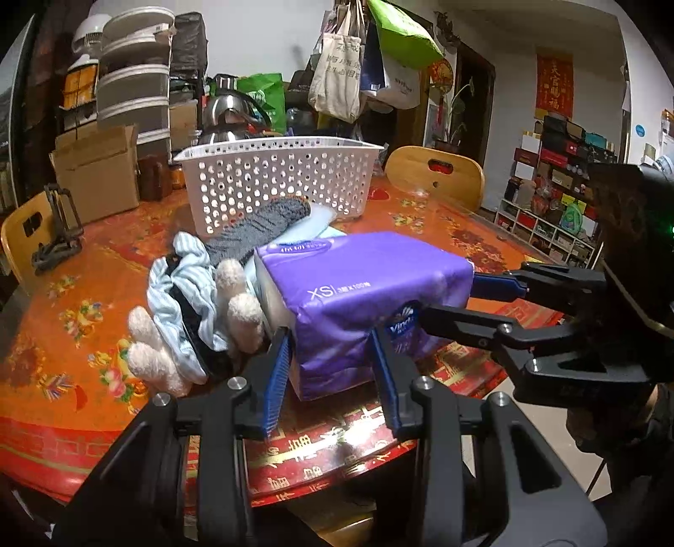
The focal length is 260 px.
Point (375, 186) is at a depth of 637 mm.
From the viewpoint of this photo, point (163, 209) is 459 mm away.
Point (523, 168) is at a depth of 2104 mm.
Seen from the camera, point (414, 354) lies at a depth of 148 mm.
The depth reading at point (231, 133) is 528 mm.
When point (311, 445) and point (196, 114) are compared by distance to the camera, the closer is point (311, 445).
